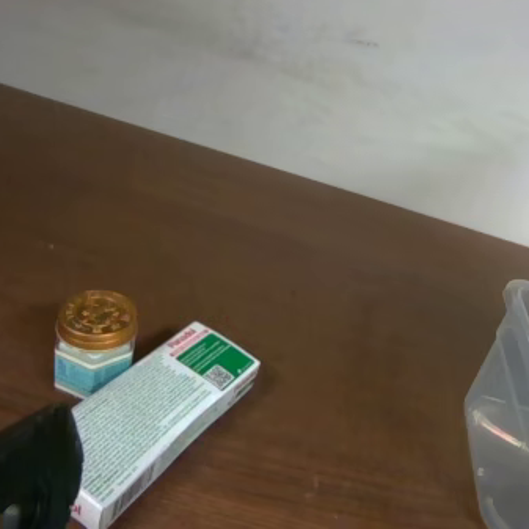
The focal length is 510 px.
how far r the fingers from the box at pixel (143, 418)
Answer:
18.5 centimetres
The distance from the gripper fingertips to the gold lid is what?
Answer:
21.0 centimetres
